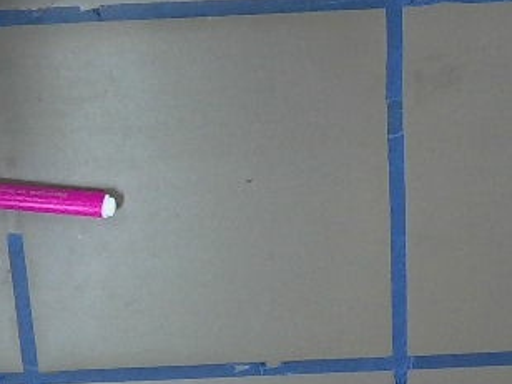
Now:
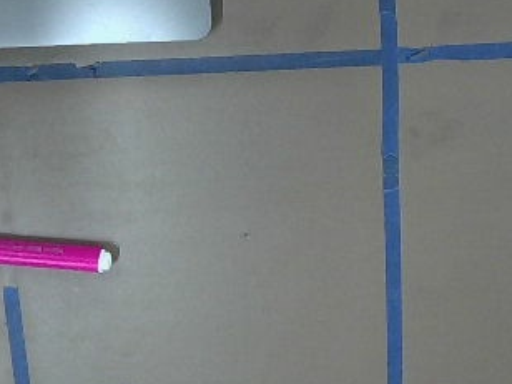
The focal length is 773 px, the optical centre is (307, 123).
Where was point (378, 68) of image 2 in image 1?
[382, 12]
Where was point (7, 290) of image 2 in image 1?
[11, 236]
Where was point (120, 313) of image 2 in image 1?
[124, 260]
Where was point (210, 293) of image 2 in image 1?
[213, 240]
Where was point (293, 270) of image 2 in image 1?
[297, 216]
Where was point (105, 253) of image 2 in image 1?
[109, 199]
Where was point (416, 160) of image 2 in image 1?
[420, 105]
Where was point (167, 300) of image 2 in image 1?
[170, 247]
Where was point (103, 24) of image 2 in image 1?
out of view
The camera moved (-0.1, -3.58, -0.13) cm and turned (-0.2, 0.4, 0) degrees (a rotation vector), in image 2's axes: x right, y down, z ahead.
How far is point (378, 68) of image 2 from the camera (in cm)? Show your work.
In image 1: (382, 12)
Lens distortion: small
With the camera's turn undone = (382, 12) rotated by (0.2, -0.4, 0) degrees = (377, 9)
Disparity in y = 9 - 68 = -59 px
Pixels from centre = 9 - 123 = -114 px
Depth = (focal length · move down - pixels from centre · move ahead) / disparity = (773 · (-3.58) - (-114) · (-0.13)) / (-59) = (-2767.34 - 14.82) / (-59) = -2782.16 / (-59) = 47.2 cm
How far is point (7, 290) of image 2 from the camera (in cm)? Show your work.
In image 1: (11, 236)
Lens distortion: small
With the camera's turn undone = (11, 236) rotated by (0.2, -0.4, 0) degrees = (5, 234)
Disparity in y = 234 - 290 = -56 px
Pixels from centre = 234 - 123 = 111 px
Depth = (focal length · move down - pixels from centre · move ahead) / disparity = (773 · (-3.58) - 111 · (-0.13)) / (-56) = (-2767.34 - (-14.43)) / (-56) = -2752.91 / (-56) = 49.2 cm
